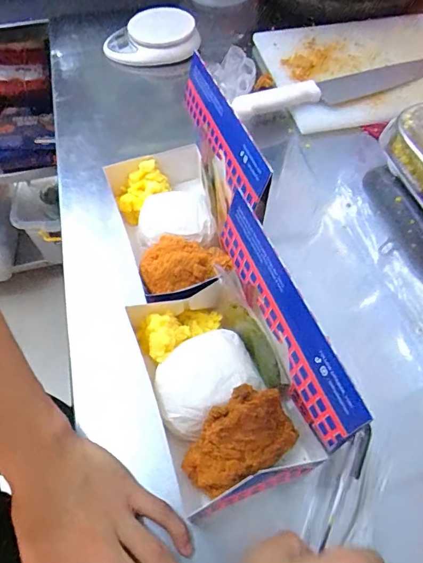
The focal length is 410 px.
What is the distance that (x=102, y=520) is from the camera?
302 mm

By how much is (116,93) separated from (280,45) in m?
0.53

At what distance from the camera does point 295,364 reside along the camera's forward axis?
10.47 inches

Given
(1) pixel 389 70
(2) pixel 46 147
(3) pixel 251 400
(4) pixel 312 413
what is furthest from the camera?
(2) pixel 46 147

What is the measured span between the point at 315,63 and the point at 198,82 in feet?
1.05

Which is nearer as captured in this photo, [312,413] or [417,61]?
[312,413]

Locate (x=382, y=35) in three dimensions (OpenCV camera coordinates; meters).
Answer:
(0.265, -0.381, 0.641)

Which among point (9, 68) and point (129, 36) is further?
point (9, 68)

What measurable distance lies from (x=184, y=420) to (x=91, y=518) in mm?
95

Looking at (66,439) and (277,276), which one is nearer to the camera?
(277,276)

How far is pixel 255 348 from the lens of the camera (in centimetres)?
37.0

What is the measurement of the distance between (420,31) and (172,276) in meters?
0.58

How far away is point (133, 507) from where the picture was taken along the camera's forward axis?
31.4cm

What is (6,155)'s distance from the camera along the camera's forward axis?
3.357 feet

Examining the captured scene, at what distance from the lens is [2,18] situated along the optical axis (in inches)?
32.57

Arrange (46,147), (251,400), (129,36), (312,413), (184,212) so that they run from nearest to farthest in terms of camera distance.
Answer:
(312,413) → (251,400) → (184,212) → (129,36) → (46,147)

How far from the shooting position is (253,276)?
0.30 metres

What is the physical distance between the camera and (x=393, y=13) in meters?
0.70

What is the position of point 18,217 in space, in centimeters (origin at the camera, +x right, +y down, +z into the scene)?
(-53.1, -17.7, 114.1)

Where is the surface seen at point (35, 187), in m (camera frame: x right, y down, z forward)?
(-0.525, -0.280, 1.234)

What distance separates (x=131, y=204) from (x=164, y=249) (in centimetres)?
10.3

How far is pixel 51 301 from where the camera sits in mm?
1350

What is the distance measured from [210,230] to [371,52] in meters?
0.43
